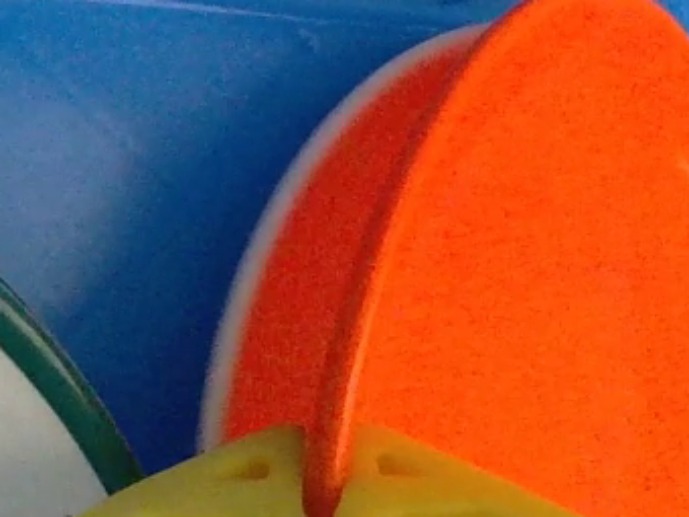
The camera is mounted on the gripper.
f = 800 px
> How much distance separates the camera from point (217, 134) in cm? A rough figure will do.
around 12 centimetres
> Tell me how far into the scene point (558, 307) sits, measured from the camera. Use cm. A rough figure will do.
around 15 centimetres
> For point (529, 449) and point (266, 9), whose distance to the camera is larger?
point (529, 449)
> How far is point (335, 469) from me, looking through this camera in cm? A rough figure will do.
around 8 centimetres
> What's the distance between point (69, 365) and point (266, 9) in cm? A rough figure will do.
around 6 centimetres
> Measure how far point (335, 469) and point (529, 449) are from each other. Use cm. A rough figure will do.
around 8 centimetres
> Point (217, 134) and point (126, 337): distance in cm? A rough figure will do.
around 3 centimetres
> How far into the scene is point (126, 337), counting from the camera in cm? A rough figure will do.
around 11 centimetres
